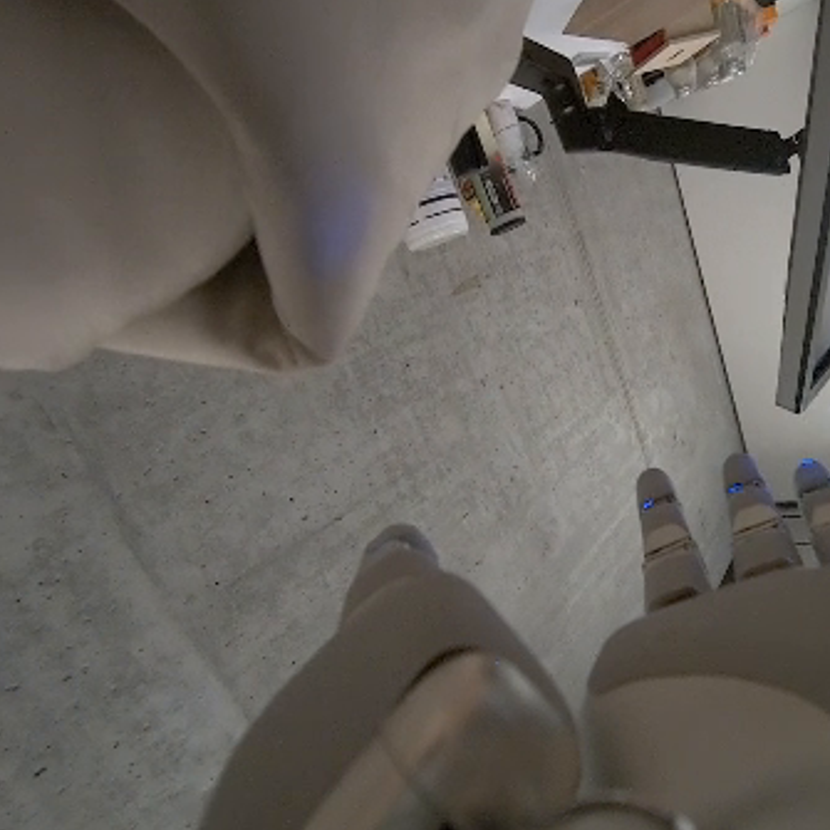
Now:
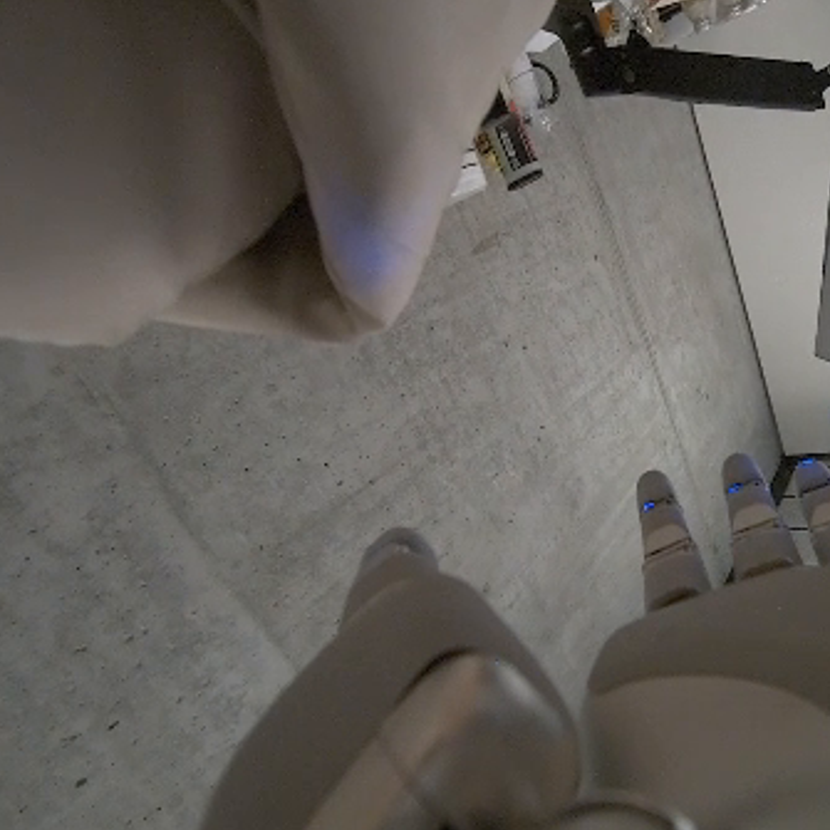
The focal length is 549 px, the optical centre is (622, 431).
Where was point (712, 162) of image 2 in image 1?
[691, 217]
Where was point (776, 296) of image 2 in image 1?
[752, 346]
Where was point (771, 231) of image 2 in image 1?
[748, 284]
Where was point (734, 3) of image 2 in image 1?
[713, 73]
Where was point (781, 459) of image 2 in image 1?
hidden
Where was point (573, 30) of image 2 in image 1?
[555, 91]
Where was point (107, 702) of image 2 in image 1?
[36, 746]
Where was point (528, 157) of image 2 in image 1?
[511, 204]
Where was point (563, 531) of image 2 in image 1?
[534, 573]
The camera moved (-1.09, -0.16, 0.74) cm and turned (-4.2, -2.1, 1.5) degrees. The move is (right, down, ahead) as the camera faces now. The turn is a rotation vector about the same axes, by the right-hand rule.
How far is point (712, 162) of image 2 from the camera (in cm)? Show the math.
Same point in image 1: (691, 217)
Lens distortion: small, but non-square pixels can throw off triangulation
Estimated depth: about 207.5 cm
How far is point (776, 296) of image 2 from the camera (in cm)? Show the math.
Same point in image 1: (752, 346)
Lens distortion: small, but non-square pixels can throw off triangulation
Estimated depth: about 220.3 cm
